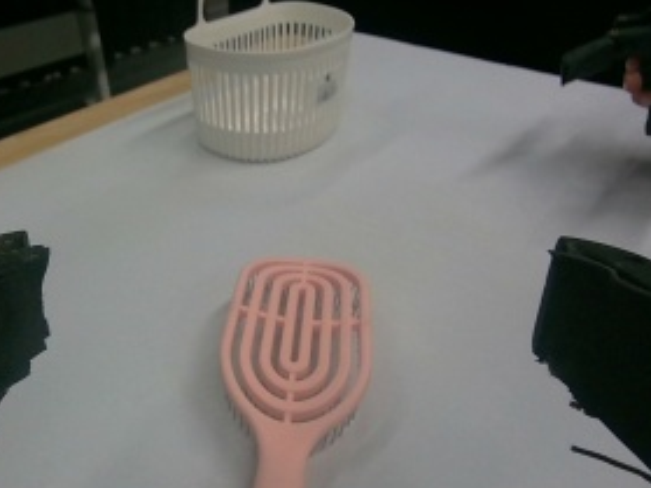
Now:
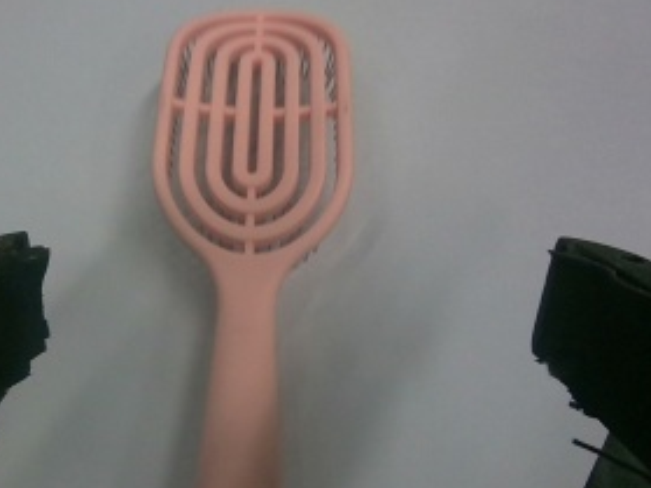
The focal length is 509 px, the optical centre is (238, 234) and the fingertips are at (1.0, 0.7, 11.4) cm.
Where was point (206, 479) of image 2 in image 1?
out of view
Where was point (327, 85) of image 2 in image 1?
[354, 310]
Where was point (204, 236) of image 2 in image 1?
[253, 405]
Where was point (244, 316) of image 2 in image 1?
[280, 469]
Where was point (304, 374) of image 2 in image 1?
out of view
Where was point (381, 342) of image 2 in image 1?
out of view
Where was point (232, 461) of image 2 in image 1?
out of view
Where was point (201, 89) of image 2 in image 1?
[261, 303]
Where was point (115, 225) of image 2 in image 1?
[177, 399]
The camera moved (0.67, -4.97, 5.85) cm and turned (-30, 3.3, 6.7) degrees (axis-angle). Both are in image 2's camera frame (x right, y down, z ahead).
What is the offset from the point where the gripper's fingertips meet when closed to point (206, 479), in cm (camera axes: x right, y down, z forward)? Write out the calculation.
Same point in image 1: out of view, so can't triangulate
Estimated depth ≈ 15.0 cm
Right of the camera = (x - centre x) * depth / focal length = (206 - 238) * 15.0 / 509 = -0.9 cm
Down from the camera = (y - centre y) * depth / focal length = (479 - 234) * 15.0 / 509 = 7.2 cm
From the fingertips = (right, down, depth) - fingertips = (-0.9, 7.2, 15.0) - (1.0, 0.7, 11.4) = (-1.9, 6.5, 3.6) cm
Would the fingertips close on that exact spot? no
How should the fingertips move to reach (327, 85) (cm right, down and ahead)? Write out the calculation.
Same point in image 1: (354, 310)
Lens distortion: small
Corrected for the turn = (354, 310) rotated by (30, -3.3, -6.7) degrees = (322, 21)
Disparity in y = 21 - 85 = -64 px
Pixels from centre = 21 - 234 = -213 px
Depth = (focal length * move down - pixels from centre * move ahead) / disparity = (509 * (-4.97) - (-213) * 5.85) / (-64) = (-2529.73 - (-1246.05)) / (-64) = -1283.68 / (-64) = 20.1 cm
Right of the camera = (x - centre x) * depth / focal length = (327 - 238) * 20.1 / 509 = 3.5 cm
Down from the camera = (y - centre y) * depth / focal length = (85 - 234) * 20.1 / 509 = -5.9 cm
From the fingertips = (right, down, depth) - fingertips = (3.5, -5.9, 20.1) - (1.0, 0.7, 11.4) = (2.5, -6.6, 8.7) cm
Would the fingertips close on that exact spot? no
